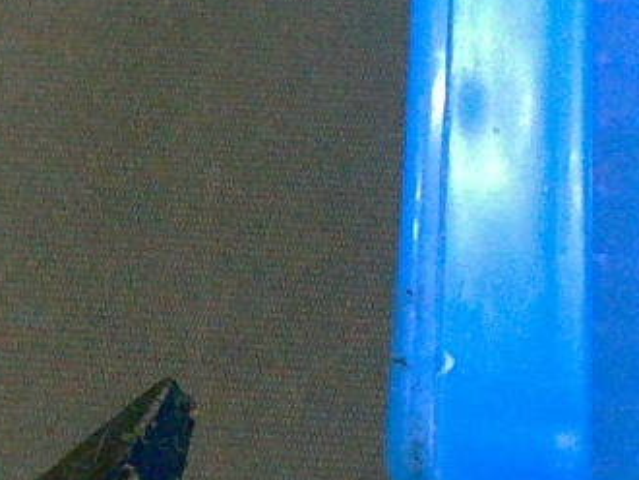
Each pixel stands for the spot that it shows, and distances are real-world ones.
**Question:** need distance the point at x=128, y=64 to the point at x=616, y=144
**Answer:** Approximately 160mm

**Question:** Work out how far the point at x=616, y=144 is from the camera's viewpoint.
**Answer:** Approximately 228mm

**Question:** Say whether the point at x=450, y=409 is located less than 200mm from the camera that shot this. True or false?
**Answer:** True

**Question:** The point at x=196, y=171 — depth?
**Answer:** Approximately 258mm

**Question:** Of the point at x=475, y=455 and the point at x=378, y=339, which is a longer way from the camera?
**Answer:** The point at x=378, y=339

**Question:** What's the distance to the point at x=128, y=64 from the camera position?
**Answer:** Approximately 271mm

